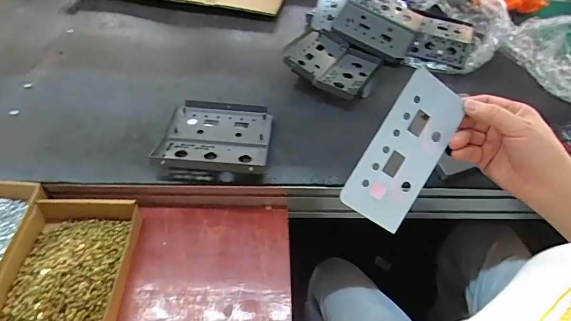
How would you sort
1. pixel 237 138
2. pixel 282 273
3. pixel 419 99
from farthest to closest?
1. pixel 237 138
2. pixel 282 273
3. pixel 419 99

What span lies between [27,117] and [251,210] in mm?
381

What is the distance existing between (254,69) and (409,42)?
31.6 centimetres

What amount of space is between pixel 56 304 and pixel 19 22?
695 millimetres

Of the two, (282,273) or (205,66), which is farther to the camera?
(205,66)

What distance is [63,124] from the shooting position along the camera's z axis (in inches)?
22.16

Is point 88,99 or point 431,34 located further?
point 431,34

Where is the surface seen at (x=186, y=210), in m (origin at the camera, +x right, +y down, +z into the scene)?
(-0.143, 0.073, 0.531)

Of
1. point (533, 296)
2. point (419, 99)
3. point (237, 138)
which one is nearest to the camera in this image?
point (533, 296)

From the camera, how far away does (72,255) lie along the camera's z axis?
1.437 ft

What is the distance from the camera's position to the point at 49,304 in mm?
413

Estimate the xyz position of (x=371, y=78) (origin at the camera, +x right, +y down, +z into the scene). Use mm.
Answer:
(157, -150, 670)

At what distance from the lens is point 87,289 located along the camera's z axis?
428mm

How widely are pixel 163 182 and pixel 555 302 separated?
0.449 meters

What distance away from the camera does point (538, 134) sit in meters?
0.335

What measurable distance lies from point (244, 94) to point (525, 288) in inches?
18.81

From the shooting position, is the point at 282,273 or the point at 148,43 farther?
the point at 148,43

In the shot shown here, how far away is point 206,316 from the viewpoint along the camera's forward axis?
0.447 meters

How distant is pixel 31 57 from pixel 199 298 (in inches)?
21.90

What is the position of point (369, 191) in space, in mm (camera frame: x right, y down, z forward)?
(84, 30, 364)

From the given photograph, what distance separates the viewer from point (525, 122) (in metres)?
0.344

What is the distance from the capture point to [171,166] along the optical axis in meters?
0.521

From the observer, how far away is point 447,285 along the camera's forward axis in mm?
791
